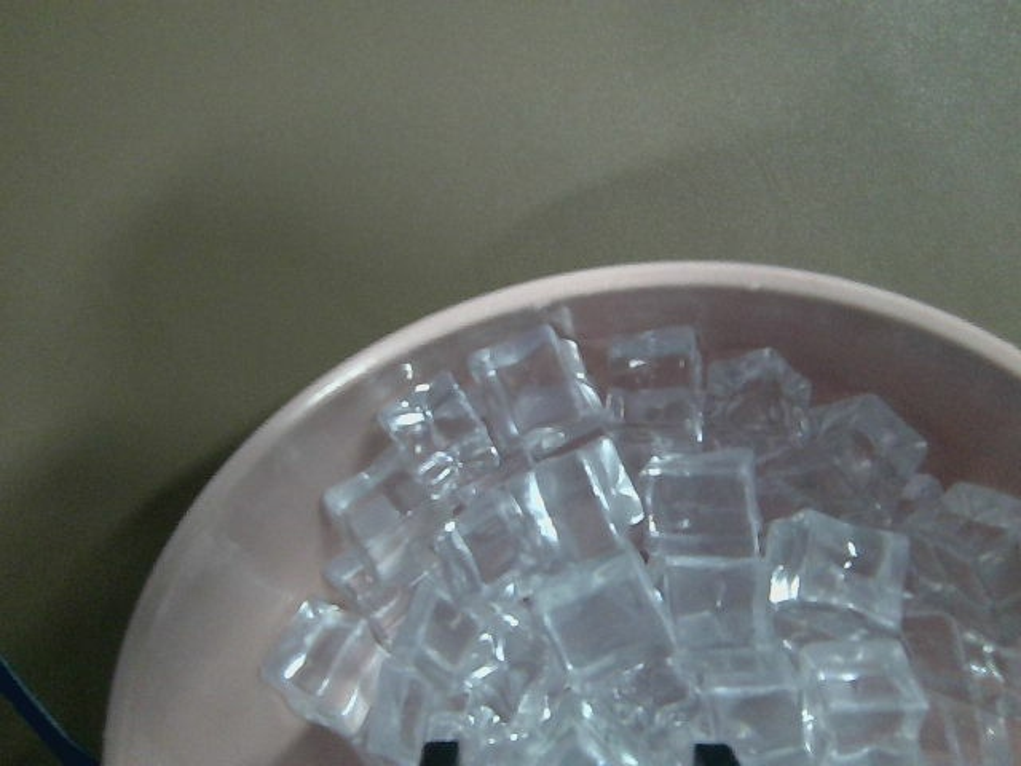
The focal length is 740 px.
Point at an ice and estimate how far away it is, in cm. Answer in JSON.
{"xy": [823, 559], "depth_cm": 16.0}
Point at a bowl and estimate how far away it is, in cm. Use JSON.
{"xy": [240, 565], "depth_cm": 15.3}
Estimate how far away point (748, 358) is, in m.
0.165
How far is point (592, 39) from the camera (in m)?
0.196
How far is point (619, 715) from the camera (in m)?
0.163
